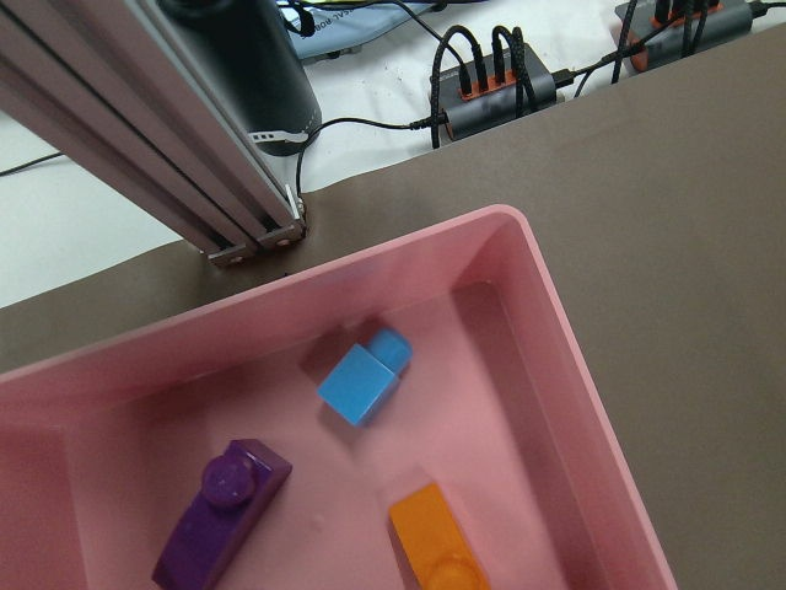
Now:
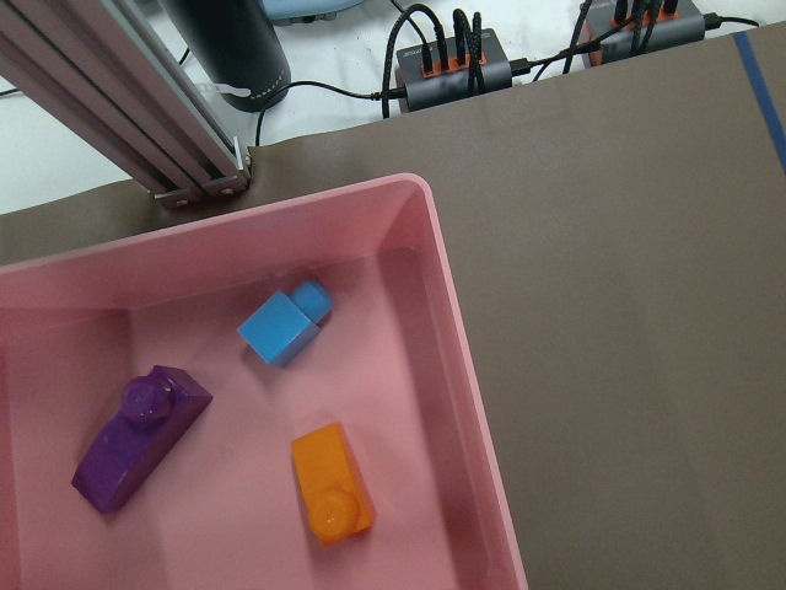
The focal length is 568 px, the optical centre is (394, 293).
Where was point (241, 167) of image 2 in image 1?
[297, 216]
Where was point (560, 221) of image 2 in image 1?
[644, 235]
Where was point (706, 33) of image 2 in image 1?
[754, 23]
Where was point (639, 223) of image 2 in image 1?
[730, 227]
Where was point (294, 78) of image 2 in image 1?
[325, 116]
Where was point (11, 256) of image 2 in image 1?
[60, 335]
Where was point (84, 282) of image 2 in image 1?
[149, 358]
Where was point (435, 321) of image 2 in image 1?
[524, 358]
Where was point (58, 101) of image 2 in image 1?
[116, 168]
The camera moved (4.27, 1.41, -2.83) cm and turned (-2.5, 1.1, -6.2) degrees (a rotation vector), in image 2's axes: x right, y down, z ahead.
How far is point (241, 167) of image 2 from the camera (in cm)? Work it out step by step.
In image 1: (297, 216)
Lens distortion: small
Corrected for the turn = (297, 216) rotated by (2.5, -1.1, 6.2) degrees = (295, 180)
Disparity in x = 295 − 241 = 54 px
Pixels from centre = 295 − 394 = -99 px
Depth = (focal length × move right − pixels from centre × move ahead) ÷ disparity = (568 × 4.27 − (-99) × (-2.83)) ÷ 54 = (2425.36 − 280.17) ÷ 54 = 2145.19 ÷ 54 = 39.7 cm
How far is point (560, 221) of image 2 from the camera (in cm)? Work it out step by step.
In image 1: (644, 235)
Lens distortion: small
Corrected for the turn = (644, 235) rotated by (2.5, -1.1, 6.2) degrees = (638, 237)
Disparity in x = 638 − 560 = 78 px
Pixels from centre = 638 − 394 = 244 px
Depth = (focal length × move right − pixels from centre × move ahead) ÷ disparity = (568 × 4.27 − 244 × (-2.83)) ÷ 78 = (2425.36 − (-690.52)) ÷ 78 = 3115.88 ÷ 78 = 39.9 cm
